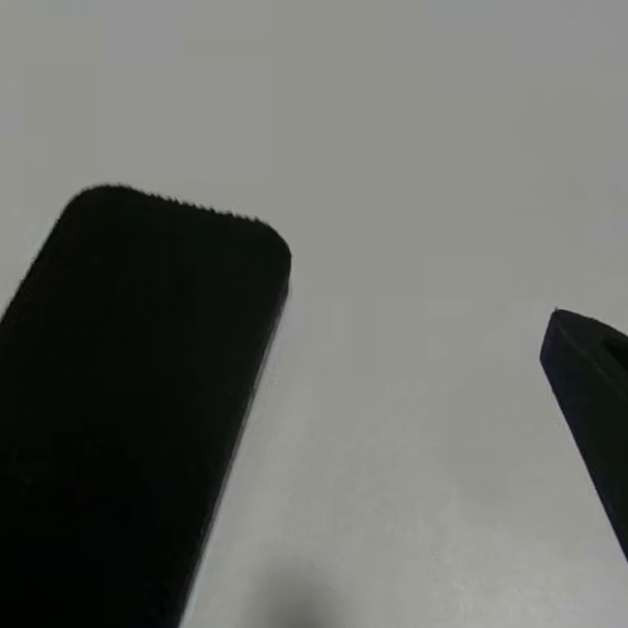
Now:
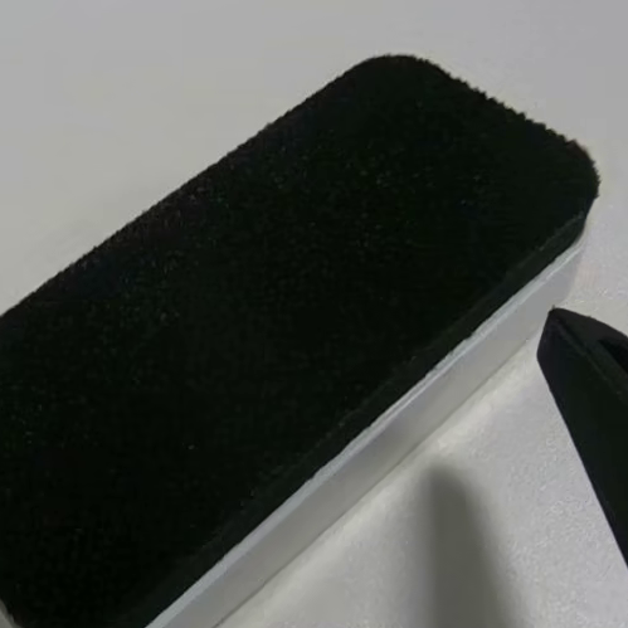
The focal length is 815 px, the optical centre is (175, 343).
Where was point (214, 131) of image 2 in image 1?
[7, 287]
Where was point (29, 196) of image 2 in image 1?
out of view
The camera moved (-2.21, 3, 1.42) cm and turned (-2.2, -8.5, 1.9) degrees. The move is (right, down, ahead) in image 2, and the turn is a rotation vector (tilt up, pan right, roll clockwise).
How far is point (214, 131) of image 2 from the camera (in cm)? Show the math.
Same point in image 1: (7, 287)
Lens distortion: small
Without the rotation = (7, 287) rotated by (2.2, 8.5, -1.9) degrees = (128, 260)
Disparity in y = 260 - 131 = 129 px
Pixels from centre = 260 - 343 = -83 px
Depth = (focal length × move down - pixels from centre × move ahead) / disparity = (815 × 3 - (-83) × 1.42) / 129 = (2445 - (-117.86)) / 129 = 2562.86 / 129 = 19.9 cm
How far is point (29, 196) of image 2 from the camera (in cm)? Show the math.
Same point in image 1: out of view, so can't triangulate
Depth by eye ≈ 19.2 cm
